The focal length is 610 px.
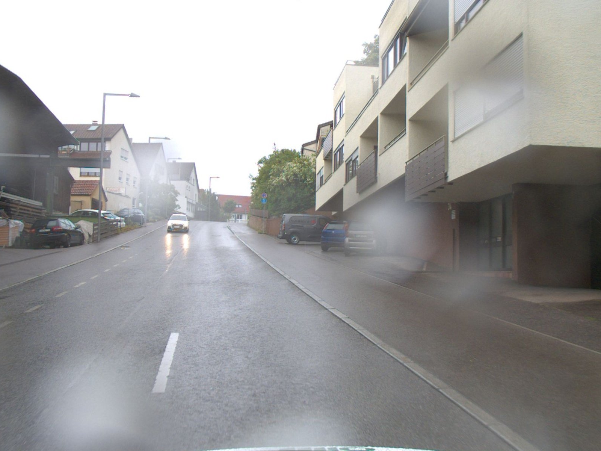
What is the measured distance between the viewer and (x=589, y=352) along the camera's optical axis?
7411mm

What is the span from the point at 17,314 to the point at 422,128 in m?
14.4

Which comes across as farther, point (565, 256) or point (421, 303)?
point (565, 256)

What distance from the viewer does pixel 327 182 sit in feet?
134

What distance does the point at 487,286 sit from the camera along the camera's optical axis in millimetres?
15366

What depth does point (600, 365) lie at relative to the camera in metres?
6.69

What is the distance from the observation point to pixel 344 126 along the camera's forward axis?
34.4m

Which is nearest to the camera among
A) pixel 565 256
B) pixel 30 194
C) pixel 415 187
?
pixel 565 256

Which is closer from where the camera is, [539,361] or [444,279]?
[539,361]

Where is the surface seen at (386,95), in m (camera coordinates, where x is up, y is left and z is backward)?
(4.94, -3.43, -24.13)

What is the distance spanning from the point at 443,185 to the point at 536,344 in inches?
368

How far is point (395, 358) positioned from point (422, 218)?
18363mm

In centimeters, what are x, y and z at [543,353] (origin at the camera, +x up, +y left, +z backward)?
(-145, -287, -721)

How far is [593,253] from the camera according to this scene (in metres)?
16.3

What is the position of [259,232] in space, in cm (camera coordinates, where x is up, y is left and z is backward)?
(-54, 343, -5068)

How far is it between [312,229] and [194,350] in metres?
30.3

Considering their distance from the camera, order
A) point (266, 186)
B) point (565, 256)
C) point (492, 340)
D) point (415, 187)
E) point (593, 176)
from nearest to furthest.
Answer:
1. point (492, 340)
2. point (593, 176)
3. point (565, 256)
4. point (415, 187)
5. point (266, 186)

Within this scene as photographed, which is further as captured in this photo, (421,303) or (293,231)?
(293,231)

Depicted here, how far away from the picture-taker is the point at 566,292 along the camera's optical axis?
13398 mm

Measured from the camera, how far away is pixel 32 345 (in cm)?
779

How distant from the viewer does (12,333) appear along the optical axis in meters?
8.64

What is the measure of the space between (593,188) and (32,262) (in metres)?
17.5

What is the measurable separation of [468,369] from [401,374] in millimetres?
724
